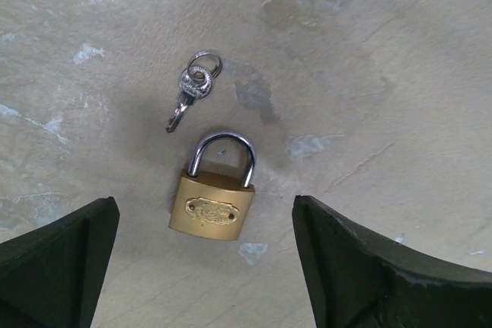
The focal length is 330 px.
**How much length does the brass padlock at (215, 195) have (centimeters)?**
5.5 centimeters

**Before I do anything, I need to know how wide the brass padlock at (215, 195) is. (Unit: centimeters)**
3.6 centimeters

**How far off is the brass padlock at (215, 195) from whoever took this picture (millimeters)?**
157 millimeters

